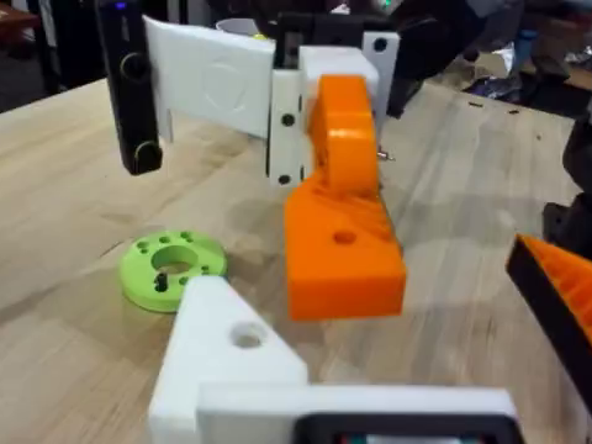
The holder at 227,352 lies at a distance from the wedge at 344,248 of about 51 mm.
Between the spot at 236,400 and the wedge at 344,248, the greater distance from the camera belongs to the wedge at 344,248.
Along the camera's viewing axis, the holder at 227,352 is 124 mm out.
